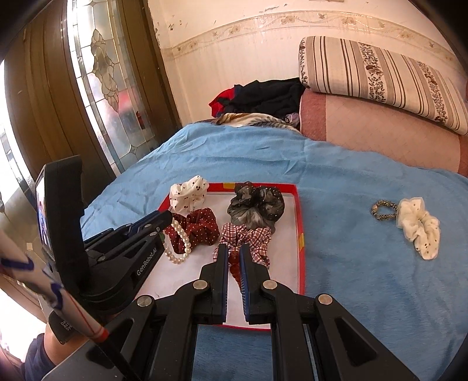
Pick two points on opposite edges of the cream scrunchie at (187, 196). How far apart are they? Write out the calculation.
Physical span: about 7.8 cm
Opposite edges: (170, 202), (207, 188)
Span in the image = sqrt((207 - 170)^2 + (202 - 188)^2) = 40 px
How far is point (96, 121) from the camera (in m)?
0.681
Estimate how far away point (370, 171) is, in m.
0.359
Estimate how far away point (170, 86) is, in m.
0.983
